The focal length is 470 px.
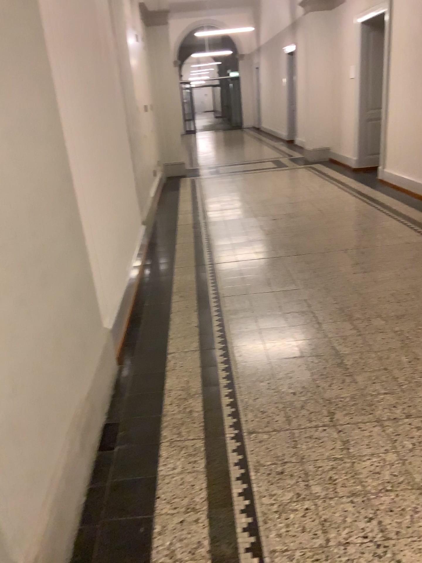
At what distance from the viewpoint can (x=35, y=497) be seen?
1.40 m

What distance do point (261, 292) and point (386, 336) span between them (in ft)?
3.51

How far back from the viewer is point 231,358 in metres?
2.76

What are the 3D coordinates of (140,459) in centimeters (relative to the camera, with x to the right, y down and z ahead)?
(-30, 80, 203)

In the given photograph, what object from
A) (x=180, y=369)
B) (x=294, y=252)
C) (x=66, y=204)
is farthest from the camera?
(x=294, y=252)

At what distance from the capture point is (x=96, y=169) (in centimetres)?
300

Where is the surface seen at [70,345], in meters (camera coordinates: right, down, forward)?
(-0.58, 0.29, 1.96)

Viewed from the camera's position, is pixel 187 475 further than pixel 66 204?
No

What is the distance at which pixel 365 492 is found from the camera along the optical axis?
1766mm

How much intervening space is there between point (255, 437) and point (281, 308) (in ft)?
4.48

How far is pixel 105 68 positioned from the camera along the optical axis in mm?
3512

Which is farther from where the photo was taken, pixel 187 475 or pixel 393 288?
pixel 393 288

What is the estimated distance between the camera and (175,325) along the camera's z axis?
3230 millimetres

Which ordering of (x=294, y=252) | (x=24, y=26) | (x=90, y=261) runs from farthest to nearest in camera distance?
(x=294, y=252), (x=90, y=261), (x=24, y=26)

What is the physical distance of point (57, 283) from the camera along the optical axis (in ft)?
6.11

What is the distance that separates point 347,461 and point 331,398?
444 millimetres

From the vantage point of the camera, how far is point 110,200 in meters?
3.33

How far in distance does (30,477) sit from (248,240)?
3.71 meters

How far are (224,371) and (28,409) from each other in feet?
4.42

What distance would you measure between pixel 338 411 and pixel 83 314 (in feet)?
4.26

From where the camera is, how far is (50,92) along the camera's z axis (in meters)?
1.96

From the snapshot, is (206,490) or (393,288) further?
(393,288)

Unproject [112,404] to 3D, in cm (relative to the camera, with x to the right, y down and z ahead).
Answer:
(-50, 66, 239)
